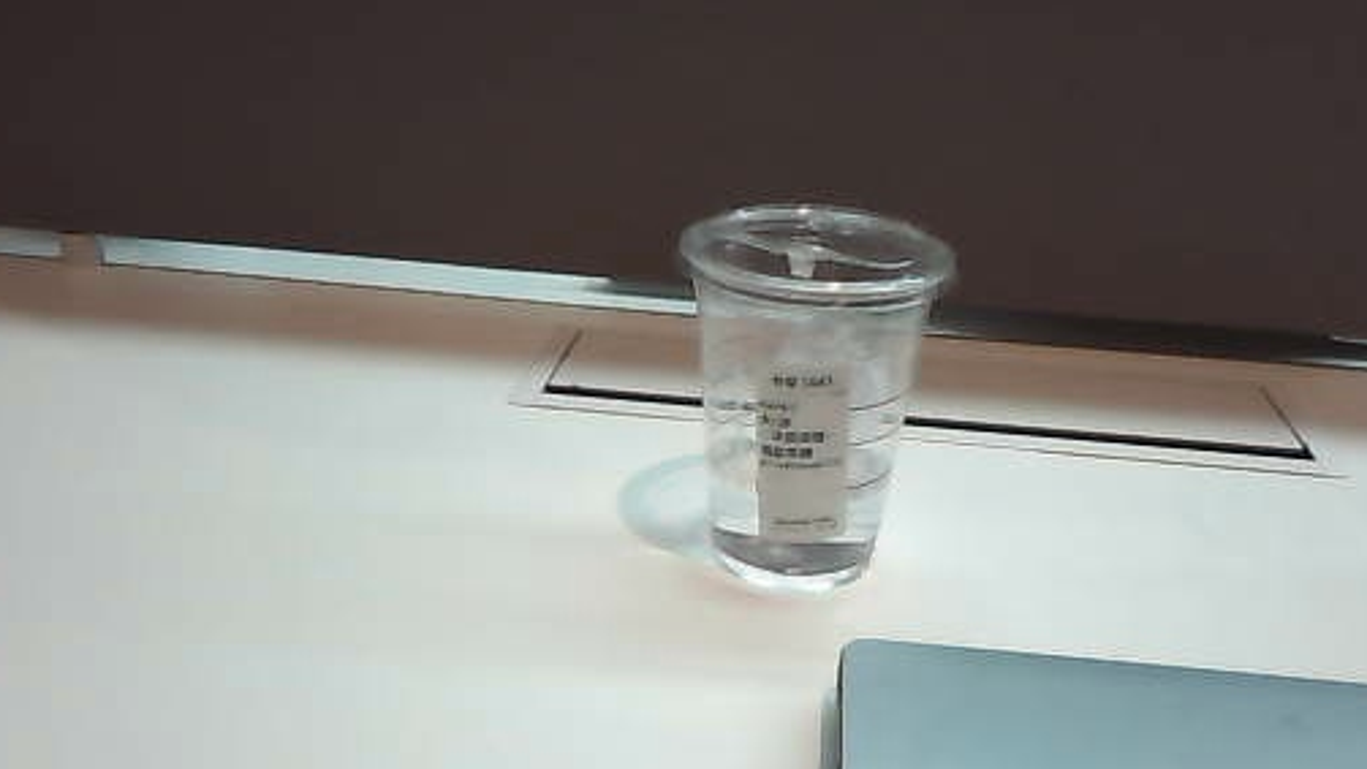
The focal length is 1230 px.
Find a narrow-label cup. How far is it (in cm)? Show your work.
Pixel: (811, 392)
Opposite edges: (816, 207), (816, 582)
Apparent size = 582 - 207 = 375 px
Physical size ≈ 13.8 cm
Distance from the camera = focal length × physical size / apparent size = 1230 × 13.8 / 375 = 45.3 cm
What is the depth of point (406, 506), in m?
0.506
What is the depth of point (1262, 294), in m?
0.676
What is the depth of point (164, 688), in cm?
38.9
